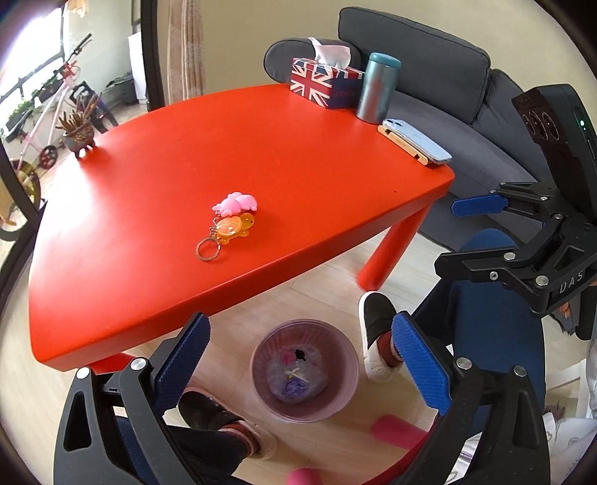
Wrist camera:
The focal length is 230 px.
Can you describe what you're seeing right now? A red table holds a keyring with pink and orange charms, a tissue box, a tumbler, a phone and a small potted plant, with a bin on the floor in front and a dark grey sofa behind.
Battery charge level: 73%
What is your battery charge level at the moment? My battery charge is at 73%.
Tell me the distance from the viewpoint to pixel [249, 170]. 28 centimetres.
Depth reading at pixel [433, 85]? 75 centimetres.
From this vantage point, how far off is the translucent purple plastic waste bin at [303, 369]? 53 centimetres.
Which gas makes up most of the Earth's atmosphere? Nitrogen
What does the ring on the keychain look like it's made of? It looks like it's made of metal.
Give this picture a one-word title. Tabletop
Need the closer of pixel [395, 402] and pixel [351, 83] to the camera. Pixel [351, 83].
